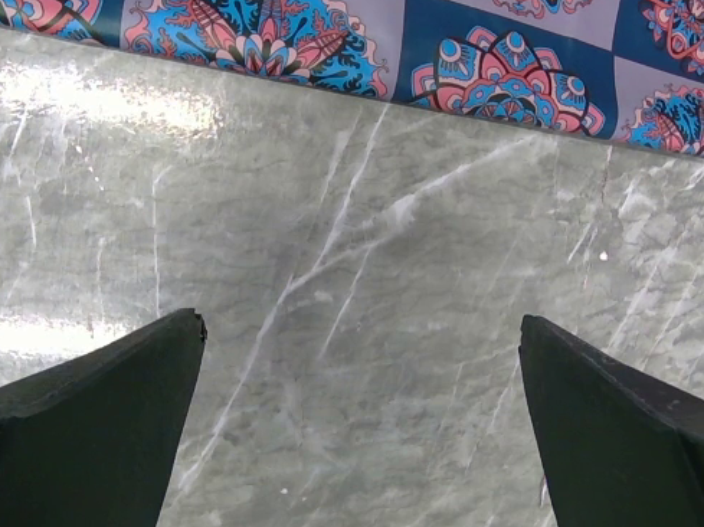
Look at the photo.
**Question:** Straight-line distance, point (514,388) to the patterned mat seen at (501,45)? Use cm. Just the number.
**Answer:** 17.7

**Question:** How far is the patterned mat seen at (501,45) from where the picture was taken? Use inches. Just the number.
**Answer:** 10.4

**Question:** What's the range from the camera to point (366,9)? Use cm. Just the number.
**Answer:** 24.9

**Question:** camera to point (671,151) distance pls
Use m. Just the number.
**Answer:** 0.293

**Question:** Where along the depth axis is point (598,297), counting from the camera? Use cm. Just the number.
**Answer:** 30.8

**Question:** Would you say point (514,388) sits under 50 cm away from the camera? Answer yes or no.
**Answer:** Yes.

